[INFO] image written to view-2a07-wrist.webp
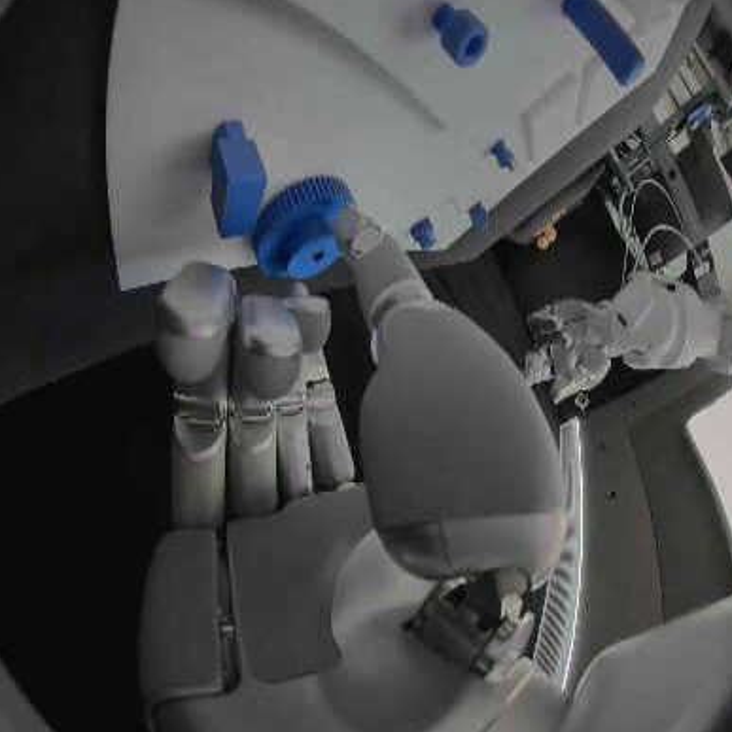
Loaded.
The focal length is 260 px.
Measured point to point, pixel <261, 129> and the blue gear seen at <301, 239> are 47 millimeters apart.
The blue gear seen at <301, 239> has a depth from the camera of 112 millimeters.
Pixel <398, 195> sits 161 millimeters from the camera.
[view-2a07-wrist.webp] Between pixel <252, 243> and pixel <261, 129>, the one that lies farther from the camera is pixel <252, 243>.
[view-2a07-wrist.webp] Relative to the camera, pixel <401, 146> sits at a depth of 116 millimeters.
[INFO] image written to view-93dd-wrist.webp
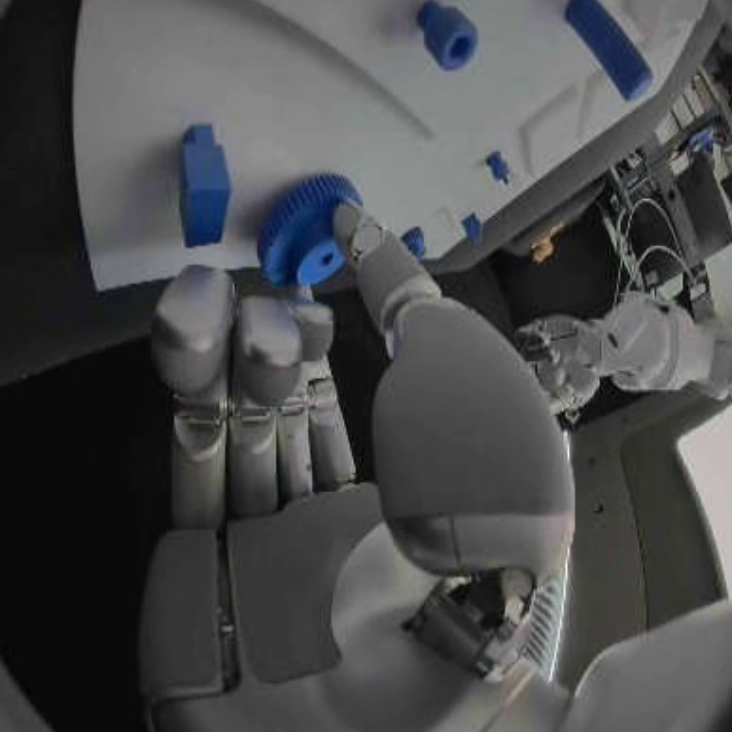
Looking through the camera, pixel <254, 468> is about 87 millimeters away.
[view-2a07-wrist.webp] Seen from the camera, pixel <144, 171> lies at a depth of 54 millimeters.
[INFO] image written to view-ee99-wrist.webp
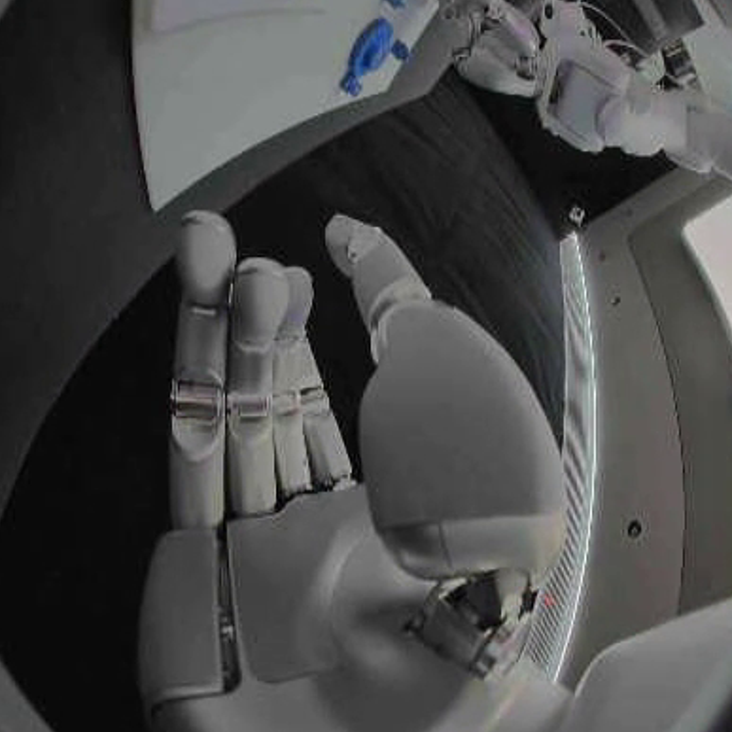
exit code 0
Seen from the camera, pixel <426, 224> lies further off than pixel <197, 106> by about 926 millimeters.
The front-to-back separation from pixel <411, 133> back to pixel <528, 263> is 407 millimeters.
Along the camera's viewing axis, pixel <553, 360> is 1441 millimeters out.
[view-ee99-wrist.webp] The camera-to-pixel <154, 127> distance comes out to 87 millimeters.
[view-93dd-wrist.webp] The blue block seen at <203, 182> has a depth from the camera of 50 millimeters.
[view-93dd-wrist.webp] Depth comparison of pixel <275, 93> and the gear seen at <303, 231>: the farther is the gear seen at <303, 231>.
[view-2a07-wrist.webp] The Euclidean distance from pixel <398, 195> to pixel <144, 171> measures 150 millimeters.
